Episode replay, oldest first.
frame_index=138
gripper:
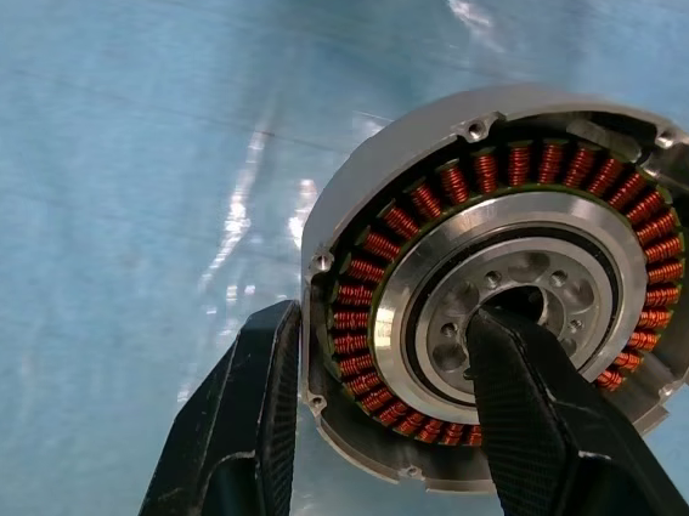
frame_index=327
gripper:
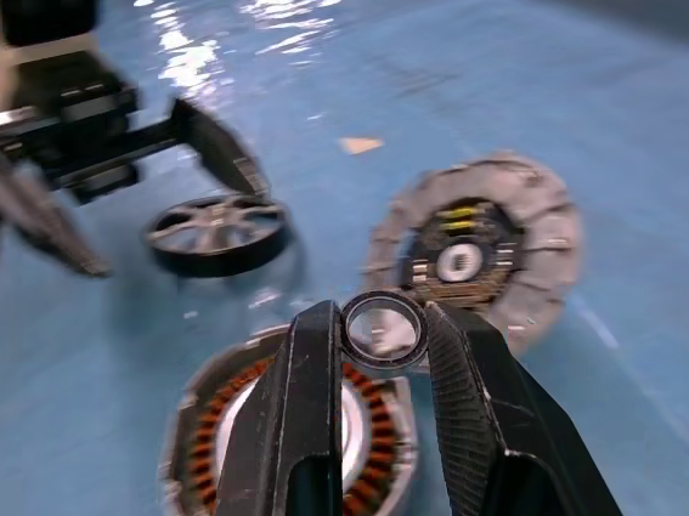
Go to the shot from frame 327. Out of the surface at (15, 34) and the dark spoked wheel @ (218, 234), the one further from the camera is the dark spoked wheel @ (218, 234).
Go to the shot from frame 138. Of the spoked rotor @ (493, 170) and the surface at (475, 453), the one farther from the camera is the surface at (475, 453).
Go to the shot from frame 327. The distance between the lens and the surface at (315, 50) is 0.505 meters.
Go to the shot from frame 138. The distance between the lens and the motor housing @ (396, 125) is 0.099 meters.
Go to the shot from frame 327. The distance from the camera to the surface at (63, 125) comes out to 0.193 meters.
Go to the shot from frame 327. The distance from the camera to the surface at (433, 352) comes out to 0.098 meters.
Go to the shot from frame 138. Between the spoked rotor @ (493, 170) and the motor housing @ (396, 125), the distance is 0.023 meters.
